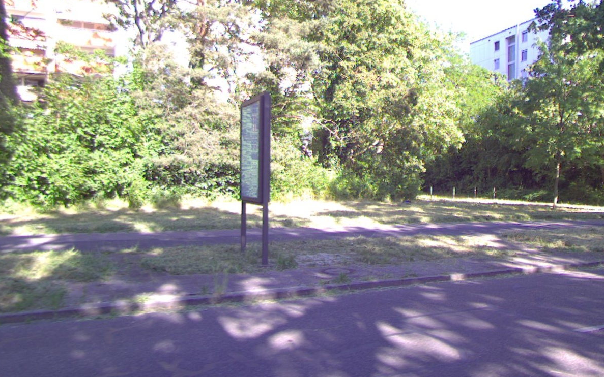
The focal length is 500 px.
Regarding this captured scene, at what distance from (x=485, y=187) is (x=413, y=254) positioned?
35.5m

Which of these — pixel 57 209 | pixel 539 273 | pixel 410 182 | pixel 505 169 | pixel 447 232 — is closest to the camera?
pixel 539 273

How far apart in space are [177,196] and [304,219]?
6656mm

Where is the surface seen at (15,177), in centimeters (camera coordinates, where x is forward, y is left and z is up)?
(1712, 930, 38)

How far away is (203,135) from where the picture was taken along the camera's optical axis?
19.8 meters

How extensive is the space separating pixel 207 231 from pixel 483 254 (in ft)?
22.2

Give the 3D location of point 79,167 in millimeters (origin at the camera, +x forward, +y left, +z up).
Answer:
(19276, 8195, 743)

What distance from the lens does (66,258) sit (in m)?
8.87

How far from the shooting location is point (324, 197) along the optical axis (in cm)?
2336

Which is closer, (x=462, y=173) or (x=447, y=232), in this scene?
(x=447, y=232)

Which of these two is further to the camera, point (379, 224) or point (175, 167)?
point (175, 167)

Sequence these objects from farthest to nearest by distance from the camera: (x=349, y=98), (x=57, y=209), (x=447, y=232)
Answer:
(x=349, y=98) → (x=57, y=209) → (x=447, y=232)

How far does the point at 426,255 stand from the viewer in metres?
10.1

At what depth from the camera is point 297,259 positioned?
953cm

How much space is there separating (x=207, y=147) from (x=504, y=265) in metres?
13.1

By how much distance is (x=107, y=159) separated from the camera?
19410mm

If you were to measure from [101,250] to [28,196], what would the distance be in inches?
379

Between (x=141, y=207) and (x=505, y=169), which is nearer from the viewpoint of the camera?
(x=141, y=207)

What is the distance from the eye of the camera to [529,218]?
18029 millimetres

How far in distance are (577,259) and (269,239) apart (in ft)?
21.2

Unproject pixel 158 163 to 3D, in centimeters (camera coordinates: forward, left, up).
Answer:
(2036, 564, 95)

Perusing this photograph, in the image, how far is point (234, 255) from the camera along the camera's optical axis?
963 centimetres

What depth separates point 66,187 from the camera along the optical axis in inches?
719
